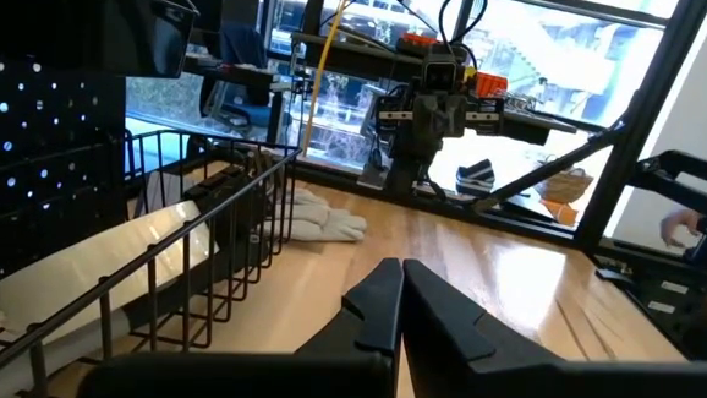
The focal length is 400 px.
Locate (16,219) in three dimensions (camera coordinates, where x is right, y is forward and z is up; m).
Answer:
(-0.248, 0.287, -0.015)

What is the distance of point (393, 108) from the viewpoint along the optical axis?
23.15 inches

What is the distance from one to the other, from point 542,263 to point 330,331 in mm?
642

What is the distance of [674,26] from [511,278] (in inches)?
18.50

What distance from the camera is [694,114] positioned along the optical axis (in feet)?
9.318

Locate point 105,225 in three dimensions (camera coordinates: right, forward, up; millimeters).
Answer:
(-241, 381, -26)

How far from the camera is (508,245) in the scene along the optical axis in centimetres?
67.4

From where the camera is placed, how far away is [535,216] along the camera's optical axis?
31.76 inches

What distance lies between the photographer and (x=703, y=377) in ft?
0.110

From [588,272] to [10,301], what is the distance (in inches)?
27.58

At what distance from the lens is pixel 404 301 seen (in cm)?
8.6

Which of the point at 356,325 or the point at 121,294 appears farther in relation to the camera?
the point at 121,294

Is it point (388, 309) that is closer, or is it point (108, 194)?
point (388, 309)

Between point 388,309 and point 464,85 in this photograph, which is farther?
point 464,85

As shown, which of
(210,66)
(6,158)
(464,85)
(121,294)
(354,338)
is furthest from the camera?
(210,66)

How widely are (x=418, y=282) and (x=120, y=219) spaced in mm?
402

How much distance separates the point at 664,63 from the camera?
2.046 ft

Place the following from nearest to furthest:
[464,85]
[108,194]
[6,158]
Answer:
[6,158] → [108,194] → [464,85]

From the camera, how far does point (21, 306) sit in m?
0.185

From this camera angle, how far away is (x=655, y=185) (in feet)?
2.404

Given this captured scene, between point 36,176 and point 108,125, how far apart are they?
0.264ft

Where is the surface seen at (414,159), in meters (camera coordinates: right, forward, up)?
(0.113, 0.744, 0.073)

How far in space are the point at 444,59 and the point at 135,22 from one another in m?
0.448
